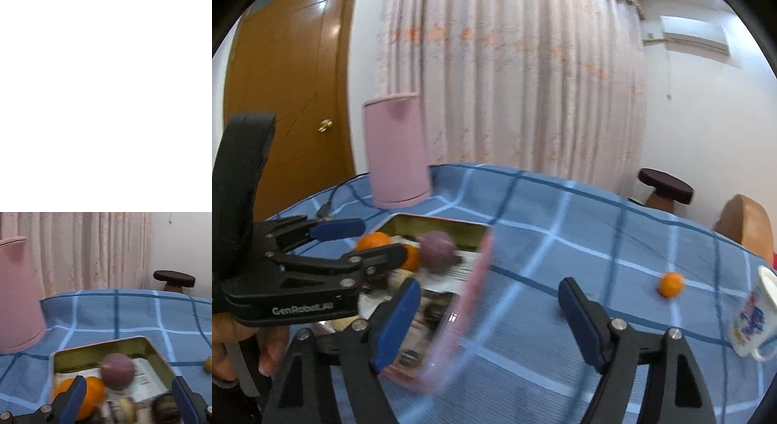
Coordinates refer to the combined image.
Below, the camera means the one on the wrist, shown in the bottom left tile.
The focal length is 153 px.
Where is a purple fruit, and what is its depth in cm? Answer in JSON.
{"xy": [117, 371], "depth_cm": 18.8}
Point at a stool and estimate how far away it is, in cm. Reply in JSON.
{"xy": [173, 280], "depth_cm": 189.2}
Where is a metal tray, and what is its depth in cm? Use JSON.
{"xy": [158, 355], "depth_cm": 21.1}
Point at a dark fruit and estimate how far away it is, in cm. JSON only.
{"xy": [164, 408], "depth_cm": 15.7}
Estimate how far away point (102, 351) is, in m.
0.237
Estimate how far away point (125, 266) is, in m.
1.814
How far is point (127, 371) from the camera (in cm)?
19.1
